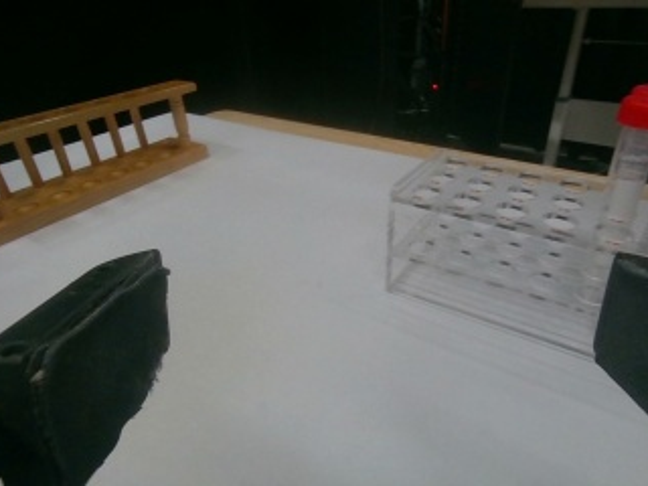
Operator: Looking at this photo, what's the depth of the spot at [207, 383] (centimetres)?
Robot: 23.3cm
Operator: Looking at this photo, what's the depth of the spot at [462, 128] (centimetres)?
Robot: 203.7cm
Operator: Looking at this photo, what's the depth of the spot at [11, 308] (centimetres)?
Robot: 29.7cm
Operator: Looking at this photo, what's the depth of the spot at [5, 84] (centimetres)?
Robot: 103.8cm
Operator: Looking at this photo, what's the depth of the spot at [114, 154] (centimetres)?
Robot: 54.3cm
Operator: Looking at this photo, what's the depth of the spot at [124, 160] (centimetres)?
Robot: 48.1cm
